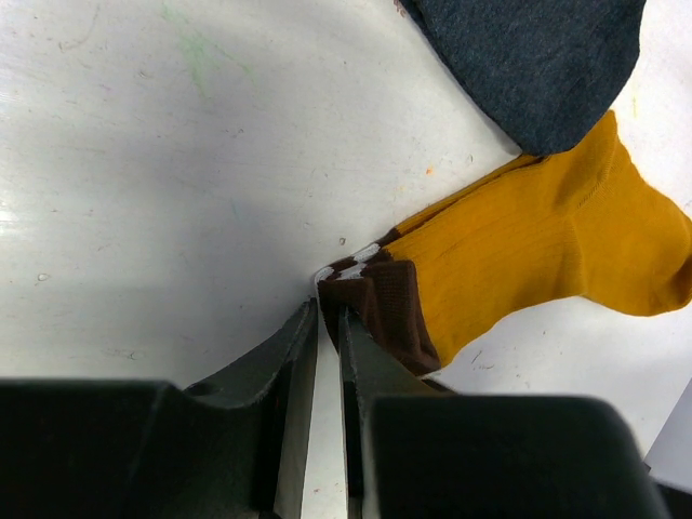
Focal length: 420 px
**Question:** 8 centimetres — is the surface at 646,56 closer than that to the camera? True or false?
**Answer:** False

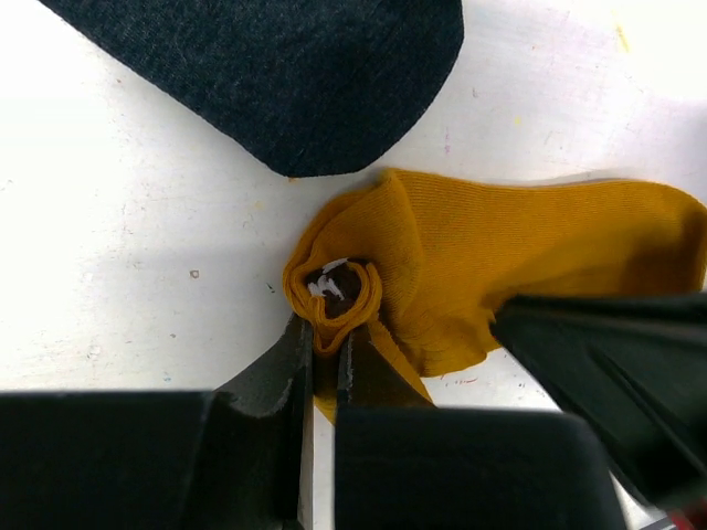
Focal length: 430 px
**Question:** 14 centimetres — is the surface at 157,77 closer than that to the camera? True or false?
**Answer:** True

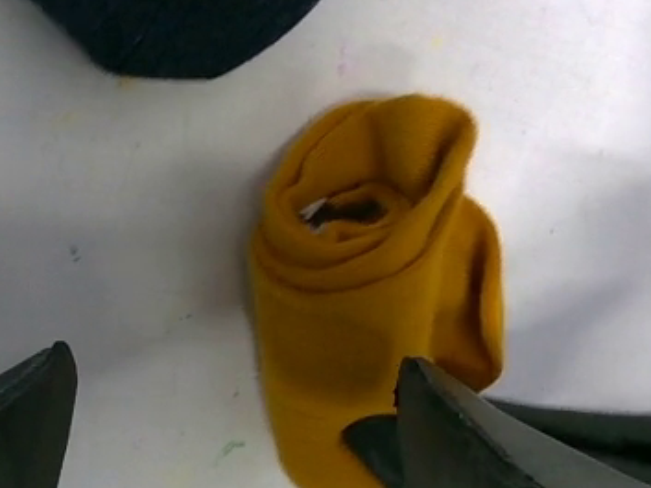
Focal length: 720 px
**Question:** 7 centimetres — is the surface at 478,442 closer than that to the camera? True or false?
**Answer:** False

